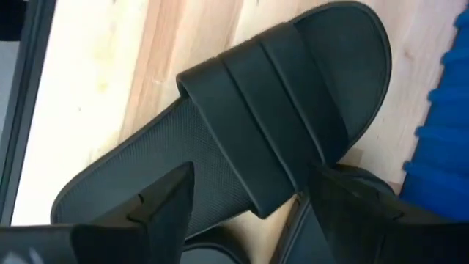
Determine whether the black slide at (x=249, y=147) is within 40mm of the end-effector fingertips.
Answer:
Yes
